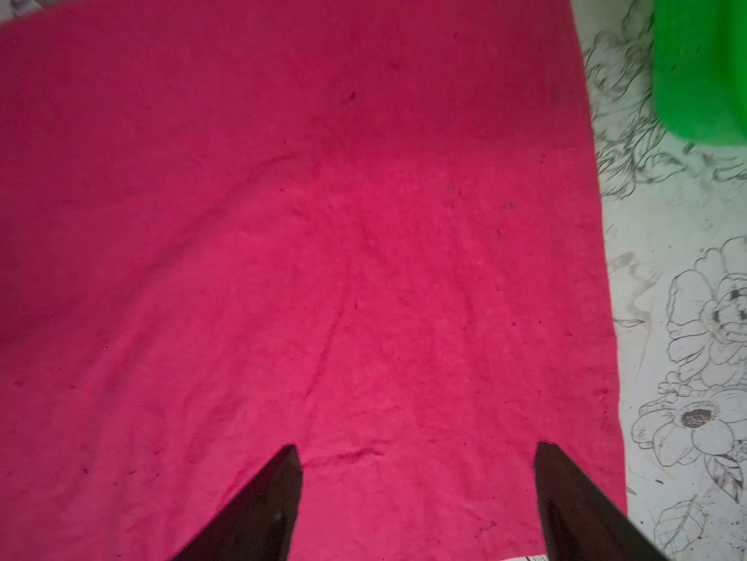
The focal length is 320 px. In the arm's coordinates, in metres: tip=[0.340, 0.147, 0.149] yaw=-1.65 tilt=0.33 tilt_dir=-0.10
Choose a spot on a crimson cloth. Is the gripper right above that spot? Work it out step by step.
Crimson cloth: at (286, 227)
Spot straight below the gripper: (421, 328)
Offset right in the image ≈ -0.094 m
Offset up in the image ≈ 0.067 m
Image right, in the arm's axes = (cos(yaw), sin(yaw)) = (cos(-1.65), sin(-1.65)) = (-0.079, -0.997)
Image up, in the arm's axes = (-sin(yaw), cos(yaw)) = (0.997, -0.079)
Move = offset right * image right + offset up * image up = -0.094 * (-0.079, -0.997) + 0.067 * (0.997, -0.079) = (0.074, 0.088) m
Target = tip + move = (0.340, 0.147) + (0.074, 0.088) = (0.414, 0.235) m
Length of the move = sqrt(0.074^2 + 0.088^2) = 0.115 m
Lined up (within 0.02 m)? 0.115 >= 0.02, so no
